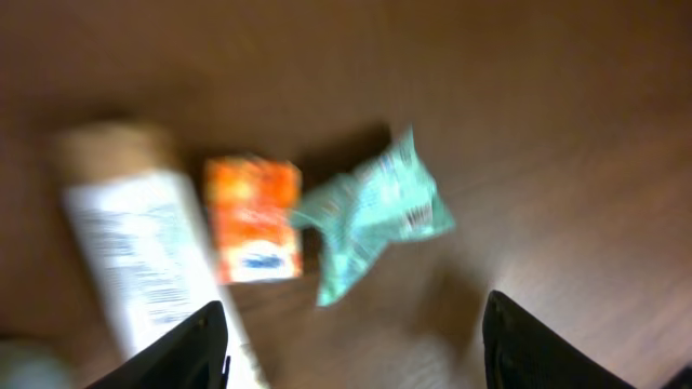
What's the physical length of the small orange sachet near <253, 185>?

Around 76 millimetres.

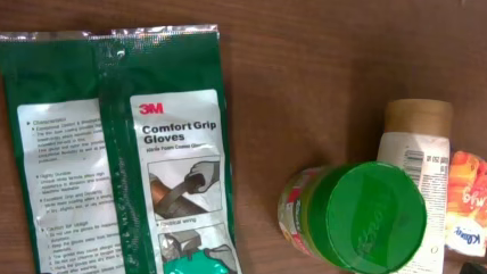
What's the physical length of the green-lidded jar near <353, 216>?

Around 93 millimetres.

